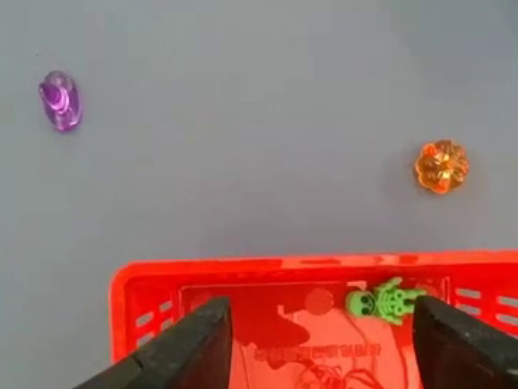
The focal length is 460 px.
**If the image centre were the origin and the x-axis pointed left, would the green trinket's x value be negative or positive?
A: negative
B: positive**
A

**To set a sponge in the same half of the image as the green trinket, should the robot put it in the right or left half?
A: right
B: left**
A

